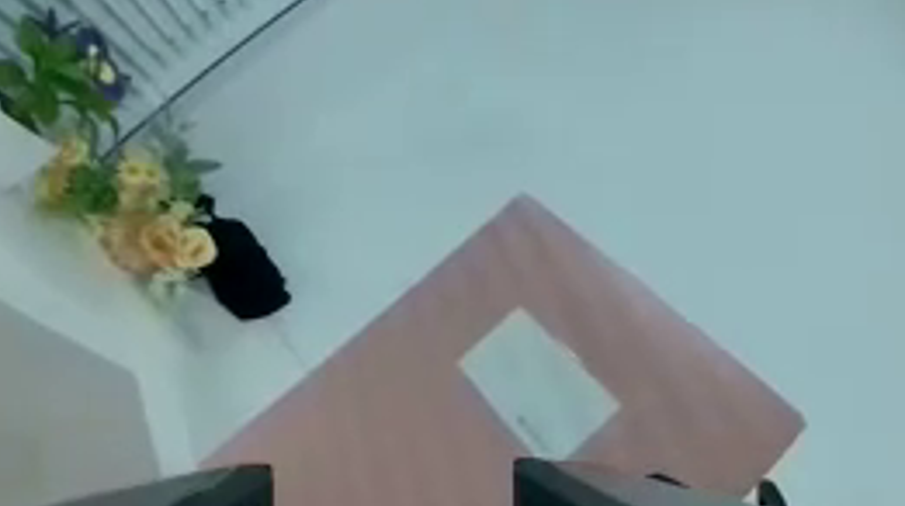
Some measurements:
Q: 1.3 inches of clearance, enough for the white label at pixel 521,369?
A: no
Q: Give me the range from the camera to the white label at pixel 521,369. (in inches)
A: ~12.0 inches
